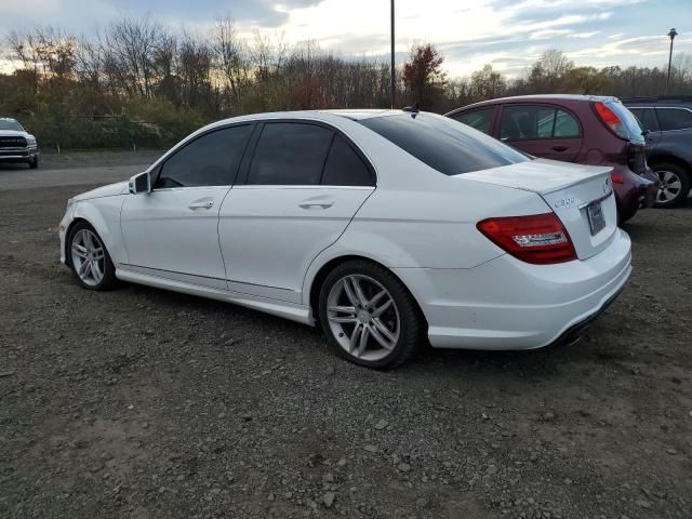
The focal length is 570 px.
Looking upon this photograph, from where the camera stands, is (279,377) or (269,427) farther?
(279,377)

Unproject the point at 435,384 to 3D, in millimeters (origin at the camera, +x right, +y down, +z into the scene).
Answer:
(506, 708, 3207)

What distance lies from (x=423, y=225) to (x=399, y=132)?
825 millimetres

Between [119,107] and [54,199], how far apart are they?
25.6 metres

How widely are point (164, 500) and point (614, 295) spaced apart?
8.56 feet

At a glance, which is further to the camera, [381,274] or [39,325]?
[39,325]

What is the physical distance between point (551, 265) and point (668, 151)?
7.14 m

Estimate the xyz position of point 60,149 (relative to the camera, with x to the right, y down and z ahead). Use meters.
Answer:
(-15.29, -5.87, 30.23)

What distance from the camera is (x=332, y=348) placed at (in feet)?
12.0

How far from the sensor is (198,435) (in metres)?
2.78

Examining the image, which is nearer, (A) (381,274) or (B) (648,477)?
(B) (648,477)

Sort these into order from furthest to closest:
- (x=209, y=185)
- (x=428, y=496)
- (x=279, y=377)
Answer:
(x=209, y=185)
(x=279, y=377)
(x=428, y=496)

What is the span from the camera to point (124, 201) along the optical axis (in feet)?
15.4

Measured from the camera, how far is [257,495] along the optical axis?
2.34m

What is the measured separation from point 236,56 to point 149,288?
4420 cm

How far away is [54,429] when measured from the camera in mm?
2861

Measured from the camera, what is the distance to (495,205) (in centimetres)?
284

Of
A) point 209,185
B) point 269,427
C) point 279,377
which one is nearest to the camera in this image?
point 269,427

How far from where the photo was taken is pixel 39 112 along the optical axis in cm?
3111

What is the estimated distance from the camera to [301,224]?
3.48m

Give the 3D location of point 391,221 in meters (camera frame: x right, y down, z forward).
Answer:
(0.25, -0.21, 3.11)

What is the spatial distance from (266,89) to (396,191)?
3297cm

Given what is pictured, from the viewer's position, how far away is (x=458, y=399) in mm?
3049
